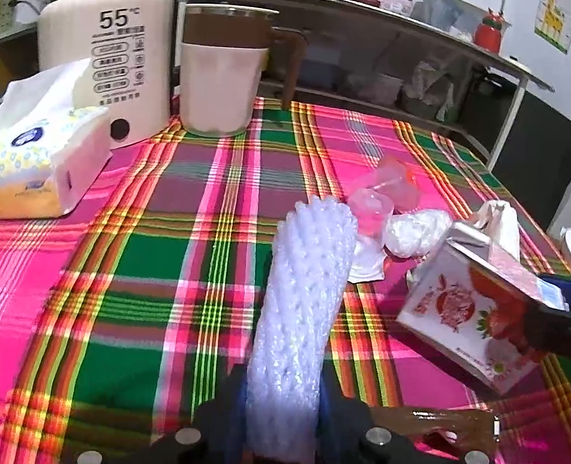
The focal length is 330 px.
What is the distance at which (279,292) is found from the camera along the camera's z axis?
0.396 ft

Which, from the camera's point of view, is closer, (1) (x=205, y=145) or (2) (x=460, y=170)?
(1) (x=205, y=145)

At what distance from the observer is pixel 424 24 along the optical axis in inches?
27.73

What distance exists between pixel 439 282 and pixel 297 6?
1060mm

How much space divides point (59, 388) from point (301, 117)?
15.11 inches

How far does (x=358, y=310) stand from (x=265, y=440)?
0.09 meters

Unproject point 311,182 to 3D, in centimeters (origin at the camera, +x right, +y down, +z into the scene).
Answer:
(2.1, -4.0, 26.7)

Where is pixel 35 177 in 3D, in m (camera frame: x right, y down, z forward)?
(-0.157, -0.042, 0.163)

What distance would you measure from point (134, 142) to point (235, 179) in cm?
12.4

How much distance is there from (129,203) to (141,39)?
0.16 metres

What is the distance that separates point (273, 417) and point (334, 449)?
28 mm

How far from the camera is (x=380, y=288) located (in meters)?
0.18

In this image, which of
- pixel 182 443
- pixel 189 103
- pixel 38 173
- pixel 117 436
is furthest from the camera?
pixel 189 103

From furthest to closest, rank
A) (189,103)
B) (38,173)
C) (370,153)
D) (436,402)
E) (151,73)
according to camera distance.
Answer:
(370,153) → (189,103) → (151,73) → (38,173) → (436,402)

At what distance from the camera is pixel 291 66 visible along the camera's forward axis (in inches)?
12.59

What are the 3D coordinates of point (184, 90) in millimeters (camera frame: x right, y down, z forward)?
(-98, -143, 296)

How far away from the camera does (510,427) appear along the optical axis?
0.384 ft

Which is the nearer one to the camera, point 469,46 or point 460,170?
point 460,170

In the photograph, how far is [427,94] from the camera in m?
1.08

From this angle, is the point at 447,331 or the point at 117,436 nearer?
the point at 117,436

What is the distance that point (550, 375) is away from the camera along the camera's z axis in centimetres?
14.6

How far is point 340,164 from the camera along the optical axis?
0.31 metres

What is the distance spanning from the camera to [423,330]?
13.9cm
